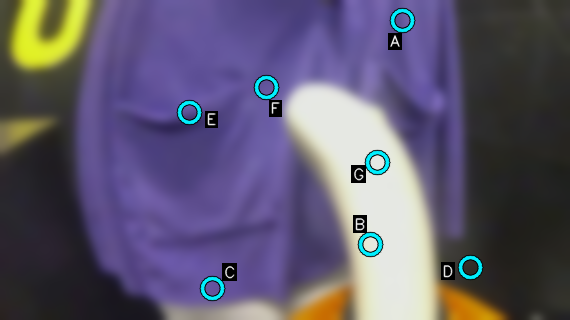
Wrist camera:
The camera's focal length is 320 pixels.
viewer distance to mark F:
27.3 cm
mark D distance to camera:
70.7 cm
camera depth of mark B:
10.9 cm
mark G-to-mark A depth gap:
17.4 cm
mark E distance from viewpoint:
26.1 cm
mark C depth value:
28.7 cm
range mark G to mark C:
24.4 cm
